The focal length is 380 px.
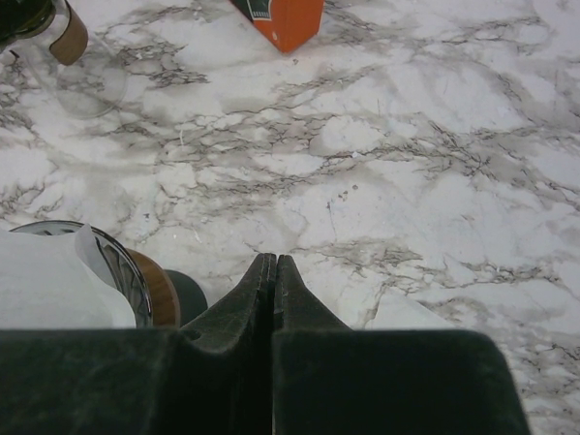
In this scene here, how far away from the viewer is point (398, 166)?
0.415 meters

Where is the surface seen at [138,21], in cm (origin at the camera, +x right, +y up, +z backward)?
(-18.4, 23.8, -45.7)

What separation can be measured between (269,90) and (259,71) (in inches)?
1.10

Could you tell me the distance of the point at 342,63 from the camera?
0.443 metres

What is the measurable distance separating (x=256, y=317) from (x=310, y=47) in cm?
42.6

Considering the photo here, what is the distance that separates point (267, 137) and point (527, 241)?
0.300 m

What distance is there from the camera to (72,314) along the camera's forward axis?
171 millimetres

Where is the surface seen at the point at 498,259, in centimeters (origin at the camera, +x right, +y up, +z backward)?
(21.7, -4.3, -39.2)

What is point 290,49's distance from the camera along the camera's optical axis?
17.25 inches

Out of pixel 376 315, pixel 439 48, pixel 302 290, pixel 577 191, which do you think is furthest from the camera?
pixel 439 48

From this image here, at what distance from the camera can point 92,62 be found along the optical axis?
0.446 m

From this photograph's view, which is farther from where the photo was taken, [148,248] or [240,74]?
[240,74]

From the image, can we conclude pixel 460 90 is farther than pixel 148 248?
Yes

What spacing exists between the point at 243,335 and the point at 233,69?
421 millimetres

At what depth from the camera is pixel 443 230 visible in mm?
399

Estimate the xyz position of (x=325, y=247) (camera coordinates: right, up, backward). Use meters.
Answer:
(0.037, -0.031, -0.397)

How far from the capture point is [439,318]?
379 mm

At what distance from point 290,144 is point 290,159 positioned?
0.67 inches

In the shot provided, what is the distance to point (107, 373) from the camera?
3.1 cm

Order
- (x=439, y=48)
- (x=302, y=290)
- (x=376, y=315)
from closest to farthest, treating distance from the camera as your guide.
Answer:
(x=302, y=290) < (x=376, y=315) < (x=439, y=48)

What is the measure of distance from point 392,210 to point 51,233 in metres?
0.315

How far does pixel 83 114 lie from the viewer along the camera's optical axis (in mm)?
431
